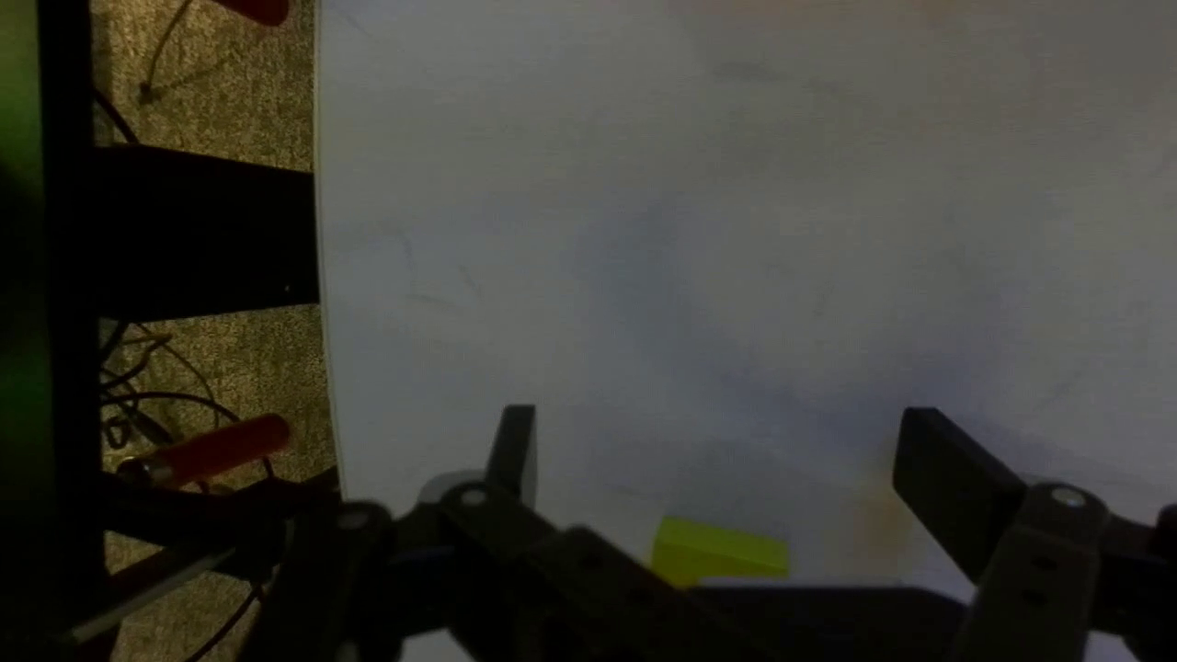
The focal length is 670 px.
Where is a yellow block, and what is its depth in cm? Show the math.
Position in the image: (701, 550)
Edges: (653, 547), (786, 576)
Span in pixels = √((786 − 653)² + (576 − 547)²) = 136 px
Physical span ≈ 3.3 cm
Distance from the camera = focal length × physical span / span in pixels = 670 × 3.3 / 136 = 16.3 cm
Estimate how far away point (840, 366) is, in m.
0.165
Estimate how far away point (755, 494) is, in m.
0.174
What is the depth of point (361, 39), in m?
0.182
